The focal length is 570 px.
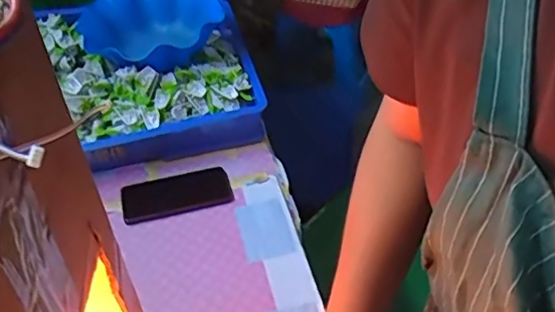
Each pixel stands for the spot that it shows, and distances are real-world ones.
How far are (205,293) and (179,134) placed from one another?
11.03 inches

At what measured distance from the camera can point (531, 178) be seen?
259 mm

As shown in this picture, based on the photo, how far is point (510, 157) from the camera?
0.875 ft

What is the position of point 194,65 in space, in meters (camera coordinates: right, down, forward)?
(-0.141, -0.153, 0.962)

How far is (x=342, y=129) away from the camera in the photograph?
2079 mm

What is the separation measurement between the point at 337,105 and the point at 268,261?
4.468ft

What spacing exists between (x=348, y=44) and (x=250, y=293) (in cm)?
157.1

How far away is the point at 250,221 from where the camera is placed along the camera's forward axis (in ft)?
2.735

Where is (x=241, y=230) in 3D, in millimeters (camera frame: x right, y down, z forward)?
(-51, 108, 817)

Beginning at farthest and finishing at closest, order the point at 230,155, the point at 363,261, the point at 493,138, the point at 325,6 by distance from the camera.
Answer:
the point at 325,6 → the point at 230,155 → the point at 363,261 → the point at 493,138

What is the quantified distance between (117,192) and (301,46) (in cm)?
126.2

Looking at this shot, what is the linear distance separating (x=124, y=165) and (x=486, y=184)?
0.709m

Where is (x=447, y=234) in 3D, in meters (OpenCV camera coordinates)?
(0.097, 0.044, 0.324)

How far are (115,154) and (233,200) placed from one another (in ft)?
0.654

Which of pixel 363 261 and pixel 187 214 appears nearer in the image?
pixel 363 261

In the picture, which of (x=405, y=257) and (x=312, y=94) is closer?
(x=405, y=257)

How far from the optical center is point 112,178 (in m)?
0.891

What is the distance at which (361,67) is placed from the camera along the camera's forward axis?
2.195 meters

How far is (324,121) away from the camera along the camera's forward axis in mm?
2035

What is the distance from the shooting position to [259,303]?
728 millimetres

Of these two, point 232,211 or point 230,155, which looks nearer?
point 232,211

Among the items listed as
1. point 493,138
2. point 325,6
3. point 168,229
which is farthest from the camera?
point 325,6

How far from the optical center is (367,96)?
2.188 metres
